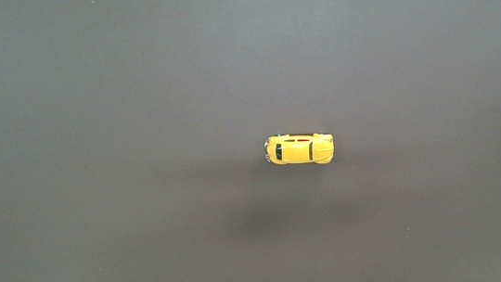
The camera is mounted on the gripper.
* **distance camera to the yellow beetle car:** 55.6 cm.
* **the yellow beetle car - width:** 4.4 cm.
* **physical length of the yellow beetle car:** 10.8 cm.
